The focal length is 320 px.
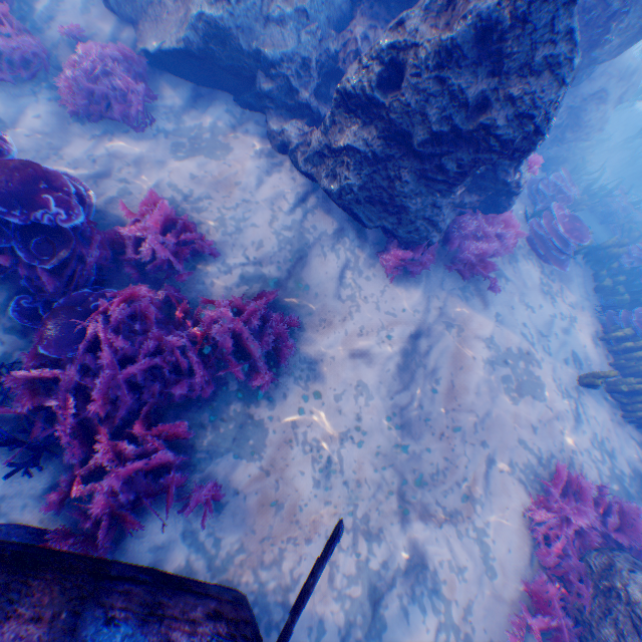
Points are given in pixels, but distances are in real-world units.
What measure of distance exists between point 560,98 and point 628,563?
6.12 m

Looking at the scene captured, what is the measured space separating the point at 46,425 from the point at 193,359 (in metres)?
1.54

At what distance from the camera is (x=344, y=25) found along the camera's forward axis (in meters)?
5.99

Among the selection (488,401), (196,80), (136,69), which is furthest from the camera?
(196,80)

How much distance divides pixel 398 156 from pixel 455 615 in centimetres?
636

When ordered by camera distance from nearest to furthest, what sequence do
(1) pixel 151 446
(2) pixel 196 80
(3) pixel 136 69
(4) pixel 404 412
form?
(1) pixel 151 446, (4) pixel 404 412, (3) pixel 136 69, (2) pixel 196 80

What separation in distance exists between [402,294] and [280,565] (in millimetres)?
4541

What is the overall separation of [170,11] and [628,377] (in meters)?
11.7

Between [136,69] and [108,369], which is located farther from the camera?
[136,69]

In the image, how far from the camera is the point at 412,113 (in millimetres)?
4270

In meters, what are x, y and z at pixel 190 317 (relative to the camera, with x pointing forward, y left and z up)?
(4.68, 1.91, 0.05)

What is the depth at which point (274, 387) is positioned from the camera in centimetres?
469

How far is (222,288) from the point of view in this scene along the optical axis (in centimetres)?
505

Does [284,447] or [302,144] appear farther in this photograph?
[302,144]

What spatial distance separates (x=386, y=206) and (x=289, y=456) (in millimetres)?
4183

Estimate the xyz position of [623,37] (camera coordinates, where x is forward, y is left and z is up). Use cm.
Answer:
(605, -570, 534)

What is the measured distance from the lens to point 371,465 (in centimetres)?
474

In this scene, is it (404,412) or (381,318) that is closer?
(404,412)

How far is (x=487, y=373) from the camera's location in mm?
5906

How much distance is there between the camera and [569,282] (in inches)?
333

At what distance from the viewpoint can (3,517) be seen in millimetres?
3078

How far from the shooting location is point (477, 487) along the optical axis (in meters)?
5.08

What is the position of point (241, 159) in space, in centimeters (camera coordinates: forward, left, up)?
(611, 152, 306)
